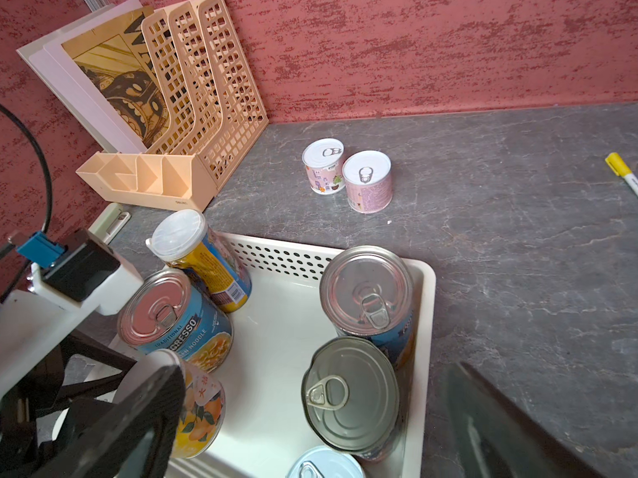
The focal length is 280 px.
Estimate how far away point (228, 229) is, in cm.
53.1
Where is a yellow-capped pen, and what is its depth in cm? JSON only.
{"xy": [615, 161], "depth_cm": 39.3}
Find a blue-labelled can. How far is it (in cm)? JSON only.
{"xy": [170, 317], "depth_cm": 30.0}
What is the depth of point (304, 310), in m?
0.384
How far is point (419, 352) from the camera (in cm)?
24.1
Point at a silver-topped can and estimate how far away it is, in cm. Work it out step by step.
Position in the image: (366, 282)
Edge pixels: (353, 335), (401, 259)
Span in pixels = sqrt((401 - 353)^2 + (335 - 259)^2) = 90 px
Physical span ≈ 7.9 cm
Distance = focal length * physical span / span in pixels = 280 * 7.9 / 90 = 24.6 cm
